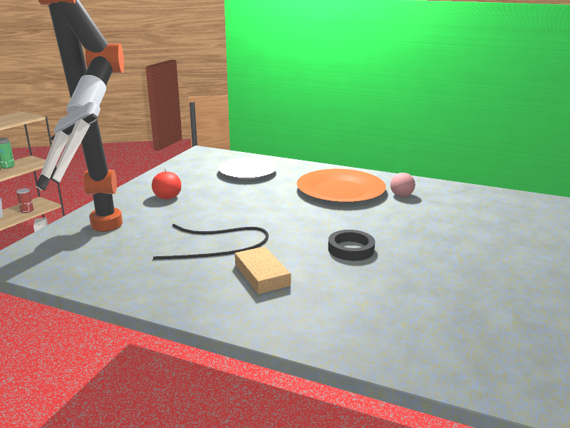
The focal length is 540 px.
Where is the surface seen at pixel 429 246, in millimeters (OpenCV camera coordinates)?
(328, 73, 1224)

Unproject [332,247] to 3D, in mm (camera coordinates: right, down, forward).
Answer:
(103, 74, 1178)

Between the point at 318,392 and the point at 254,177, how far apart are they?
3.101 feet

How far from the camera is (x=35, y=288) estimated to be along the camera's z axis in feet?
3.463

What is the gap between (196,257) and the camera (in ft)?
3.836

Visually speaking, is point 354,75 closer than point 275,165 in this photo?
No

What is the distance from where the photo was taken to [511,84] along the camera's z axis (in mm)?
1687

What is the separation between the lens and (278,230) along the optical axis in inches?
50.84

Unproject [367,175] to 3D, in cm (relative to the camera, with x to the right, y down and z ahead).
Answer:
(24.1, -11.2, 158.3)

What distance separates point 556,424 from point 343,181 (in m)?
0.934

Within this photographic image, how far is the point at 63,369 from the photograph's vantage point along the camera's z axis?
7.141 ft

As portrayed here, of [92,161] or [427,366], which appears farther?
[92,161]

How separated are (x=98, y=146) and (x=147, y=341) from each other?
1.360 meters

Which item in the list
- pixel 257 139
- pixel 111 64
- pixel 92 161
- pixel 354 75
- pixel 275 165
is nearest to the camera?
pixel 111 64

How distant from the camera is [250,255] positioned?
1119 mm

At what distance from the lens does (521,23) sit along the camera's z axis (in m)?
1.613

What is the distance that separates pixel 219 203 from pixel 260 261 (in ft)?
1.249

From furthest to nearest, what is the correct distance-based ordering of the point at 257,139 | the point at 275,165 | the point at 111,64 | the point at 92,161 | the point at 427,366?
the point at 257,139, the point at 275,165, the point at 92,161, the point at 111,64, the point at 427,366

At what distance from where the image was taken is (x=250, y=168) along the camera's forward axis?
1671 mm

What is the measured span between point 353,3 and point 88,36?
102.4 centimetres

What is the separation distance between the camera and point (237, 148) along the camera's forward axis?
84.91 inches

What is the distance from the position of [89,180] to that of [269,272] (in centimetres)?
49.1
